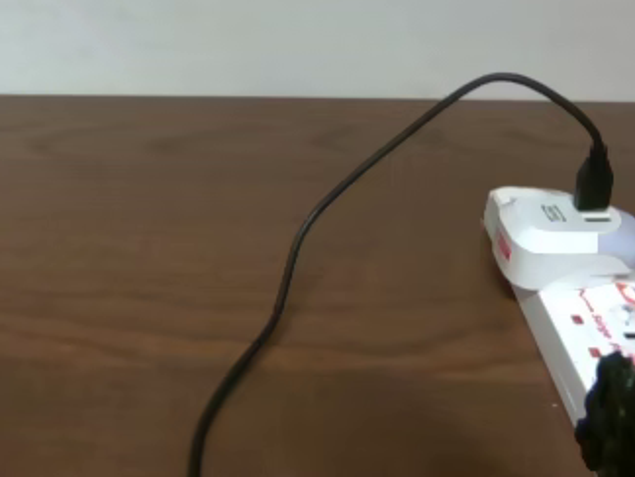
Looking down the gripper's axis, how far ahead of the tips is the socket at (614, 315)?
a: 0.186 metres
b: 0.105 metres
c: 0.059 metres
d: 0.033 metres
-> a
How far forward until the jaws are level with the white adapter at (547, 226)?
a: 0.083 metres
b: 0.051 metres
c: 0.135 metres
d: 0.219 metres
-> d
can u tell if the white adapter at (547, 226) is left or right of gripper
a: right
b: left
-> a
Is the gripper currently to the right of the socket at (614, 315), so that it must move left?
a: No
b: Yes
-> a
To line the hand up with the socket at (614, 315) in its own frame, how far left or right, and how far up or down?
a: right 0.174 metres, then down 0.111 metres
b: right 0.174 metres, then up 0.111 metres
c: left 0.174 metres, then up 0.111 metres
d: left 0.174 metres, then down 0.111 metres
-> a
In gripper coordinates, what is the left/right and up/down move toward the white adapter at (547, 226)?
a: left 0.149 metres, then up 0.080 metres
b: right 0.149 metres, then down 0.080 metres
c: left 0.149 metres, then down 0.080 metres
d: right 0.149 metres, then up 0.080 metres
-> b
